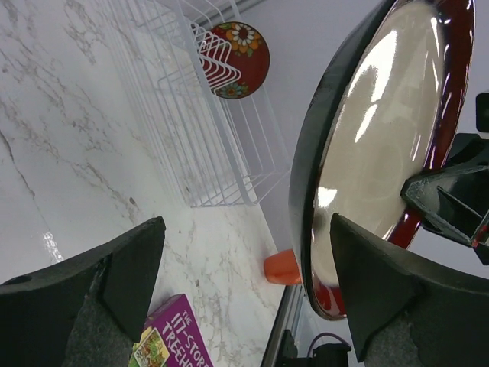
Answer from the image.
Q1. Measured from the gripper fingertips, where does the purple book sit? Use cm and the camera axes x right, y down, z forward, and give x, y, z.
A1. [-8.6, 16.4, 19.3]

